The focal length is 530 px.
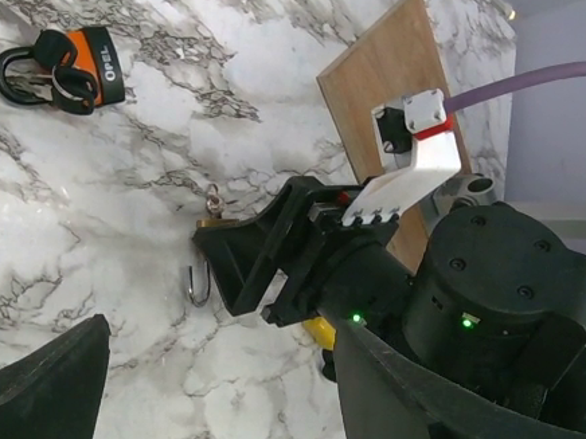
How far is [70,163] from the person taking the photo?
32.1 cm

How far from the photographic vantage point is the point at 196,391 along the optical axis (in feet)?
1.28

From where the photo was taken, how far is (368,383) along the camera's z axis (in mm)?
111

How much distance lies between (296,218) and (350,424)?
174 mm

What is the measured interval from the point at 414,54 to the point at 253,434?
0.45 meters

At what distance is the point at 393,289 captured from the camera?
0.29 m

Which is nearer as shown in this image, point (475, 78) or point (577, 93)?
point (475, 78)

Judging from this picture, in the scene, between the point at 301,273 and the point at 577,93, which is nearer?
the point at 301,273

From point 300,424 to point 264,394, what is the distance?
0.06m

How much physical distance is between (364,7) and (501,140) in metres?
0.39

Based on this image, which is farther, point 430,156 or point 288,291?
point 288,291

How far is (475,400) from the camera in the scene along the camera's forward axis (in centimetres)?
9.1

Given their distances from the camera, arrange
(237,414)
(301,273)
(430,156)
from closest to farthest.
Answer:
(430,156) → (301,273) → (237,414)

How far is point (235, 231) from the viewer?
1.134 feet

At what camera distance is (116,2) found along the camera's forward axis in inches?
13.78

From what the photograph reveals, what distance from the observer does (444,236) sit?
229 mm

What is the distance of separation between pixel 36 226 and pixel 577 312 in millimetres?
280

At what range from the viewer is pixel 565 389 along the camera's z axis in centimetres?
26.0

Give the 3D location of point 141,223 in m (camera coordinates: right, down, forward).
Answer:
(-0.105, 0.003, 0.359)

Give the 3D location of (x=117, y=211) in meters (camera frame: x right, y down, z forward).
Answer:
(-0.118, -0.005, 0.345)

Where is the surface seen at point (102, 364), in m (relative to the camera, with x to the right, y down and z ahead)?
(-0.052, 0.040, 0.137)

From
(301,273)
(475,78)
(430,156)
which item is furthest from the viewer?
(475,78)
